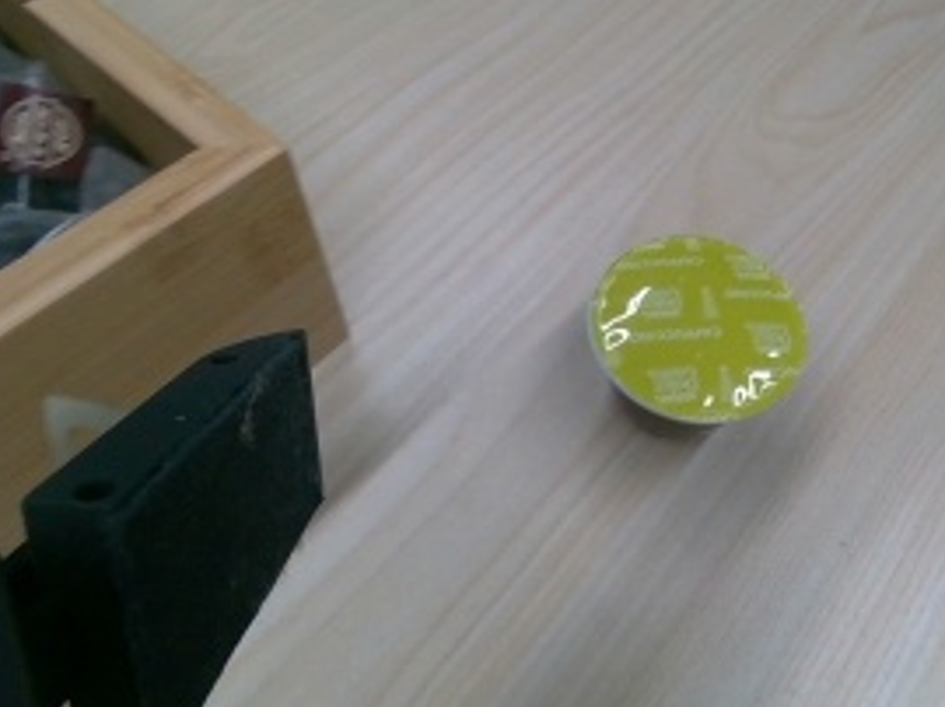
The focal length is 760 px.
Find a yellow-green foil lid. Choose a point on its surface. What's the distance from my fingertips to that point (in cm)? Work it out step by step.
Where the fingertips would meet: at (646, 379), depth ≈ 11.4 cm
Yellow-green foil lid: at (698, 330), depth ≈ 18.6 cm
Forward = object depth - fingertip depth = 18.6 - 11.4 = 7.2 cm
Right of the fingertips ≈ 1.9 cm
Down from the fingertips ≈ -0.7 cm
Straight-line distance = sqrt(forward^2 + right^2 + down^2) = sqrt(7.2^2 + 1.9^2 + (-0.7)^2) = 7.5 cm
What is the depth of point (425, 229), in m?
0.241
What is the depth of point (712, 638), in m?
0.182
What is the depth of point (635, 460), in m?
0.205
